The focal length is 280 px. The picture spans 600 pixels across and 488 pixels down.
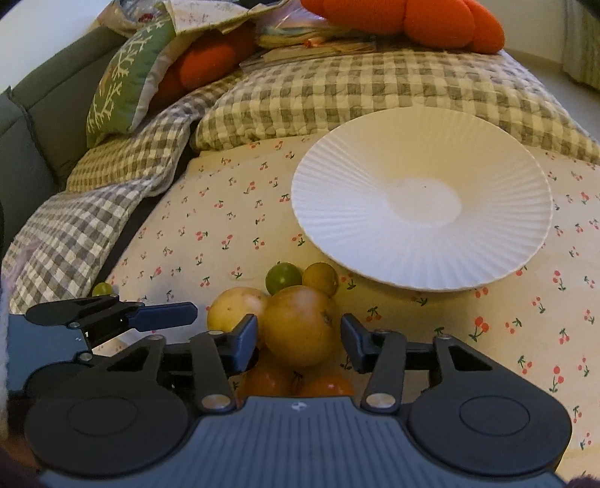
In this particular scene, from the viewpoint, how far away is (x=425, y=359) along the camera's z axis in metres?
0.086

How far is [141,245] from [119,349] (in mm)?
144

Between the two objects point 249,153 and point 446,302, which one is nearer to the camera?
point 446,302

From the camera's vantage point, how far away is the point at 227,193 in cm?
32.3

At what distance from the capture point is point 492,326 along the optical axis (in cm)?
14.9

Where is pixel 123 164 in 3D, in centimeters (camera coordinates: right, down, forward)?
(-31.6, -16.5, 41.5)

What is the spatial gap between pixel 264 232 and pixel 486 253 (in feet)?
0.626

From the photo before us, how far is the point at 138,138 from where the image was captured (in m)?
0.406

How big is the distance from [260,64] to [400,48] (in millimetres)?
242

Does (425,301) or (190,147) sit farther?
(190,147)

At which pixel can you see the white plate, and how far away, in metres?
(420,199), 0.222 metres

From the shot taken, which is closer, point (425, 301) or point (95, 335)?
point (95, 335)

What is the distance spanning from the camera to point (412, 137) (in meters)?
0.240

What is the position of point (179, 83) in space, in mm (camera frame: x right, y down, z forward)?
(-251, -364, 470)

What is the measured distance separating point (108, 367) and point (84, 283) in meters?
0.307

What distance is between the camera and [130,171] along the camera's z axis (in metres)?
0.401

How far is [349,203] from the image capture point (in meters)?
0.223

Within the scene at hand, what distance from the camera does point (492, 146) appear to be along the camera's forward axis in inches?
7.62
